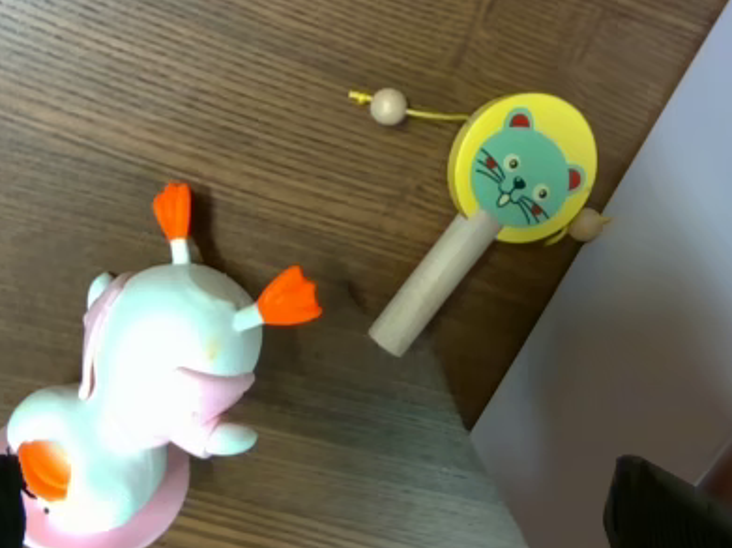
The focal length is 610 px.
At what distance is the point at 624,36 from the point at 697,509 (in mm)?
172

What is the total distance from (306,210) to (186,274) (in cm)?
5.0

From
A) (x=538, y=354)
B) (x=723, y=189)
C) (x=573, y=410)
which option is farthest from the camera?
(x=538, y=354)

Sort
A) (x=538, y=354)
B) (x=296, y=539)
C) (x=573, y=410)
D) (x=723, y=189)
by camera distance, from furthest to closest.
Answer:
(x=296, y=539) → (x=538, y=354) → (x=573, y=410) → (x=723, y=189)

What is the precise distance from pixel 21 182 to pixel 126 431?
88 mm

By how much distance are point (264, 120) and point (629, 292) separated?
12.8cm

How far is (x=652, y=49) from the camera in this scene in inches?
8.20

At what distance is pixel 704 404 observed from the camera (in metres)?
0.16

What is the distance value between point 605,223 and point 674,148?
0.105ft

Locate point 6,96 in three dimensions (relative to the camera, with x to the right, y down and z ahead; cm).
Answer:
(-11.2, -5.5, 18.0)

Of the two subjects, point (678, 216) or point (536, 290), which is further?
point (536, 290)

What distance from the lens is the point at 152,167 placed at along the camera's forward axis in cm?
19.5

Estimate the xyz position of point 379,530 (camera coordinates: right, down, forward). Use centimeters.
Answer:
(0.5, 11.1, 26.4)

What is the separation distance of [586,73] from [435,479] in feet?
0.55

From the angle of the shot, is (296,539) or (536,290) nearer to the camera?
(536,290)

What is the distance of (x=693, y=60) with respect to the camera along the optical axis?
21.1 centimetres

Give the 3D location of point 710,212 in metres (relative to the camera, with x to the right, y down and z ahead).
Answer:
(0.097, -0.018, 0.179)

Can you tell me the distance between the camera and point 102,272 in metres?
0.20

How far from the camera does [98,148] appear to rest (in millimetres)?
190

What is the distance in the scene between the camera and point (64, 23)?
0.18 meters

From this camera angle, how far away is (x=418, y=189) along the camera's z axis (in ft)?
0.70

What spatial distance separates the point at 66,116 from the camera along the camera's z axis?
0.607ft
